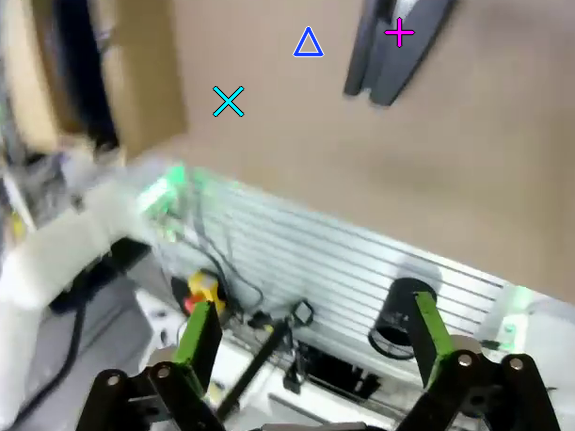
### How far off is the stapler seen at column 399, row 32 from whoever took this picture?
Roughly 0.176 m.

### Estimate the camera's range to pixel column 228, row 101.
Roughly 0.311 m.

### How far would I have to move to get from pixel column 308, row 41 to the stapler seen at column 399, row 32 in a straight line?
Roughly 0.083 m.

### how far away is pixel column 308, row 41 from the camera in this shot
Roughly 0.238 m.

